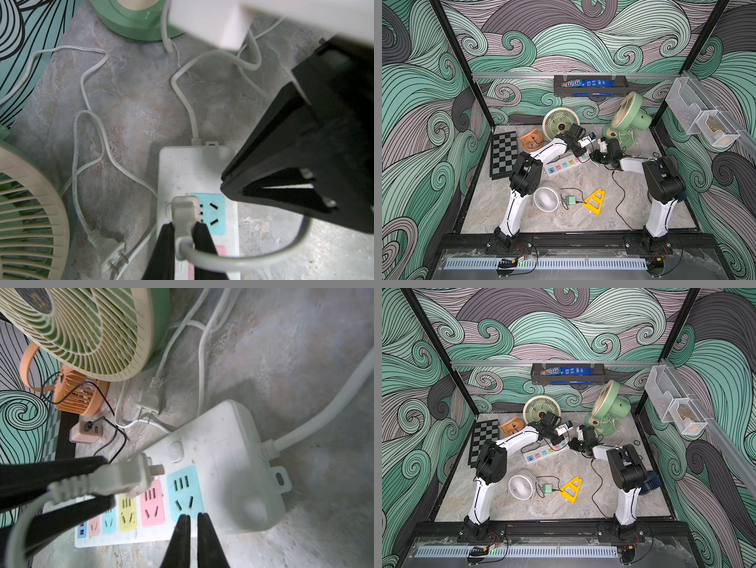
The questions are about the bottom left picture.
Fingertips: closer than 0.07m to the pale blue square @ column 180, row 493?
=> yes
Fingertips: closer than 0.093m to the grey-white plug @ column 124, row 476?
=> yes
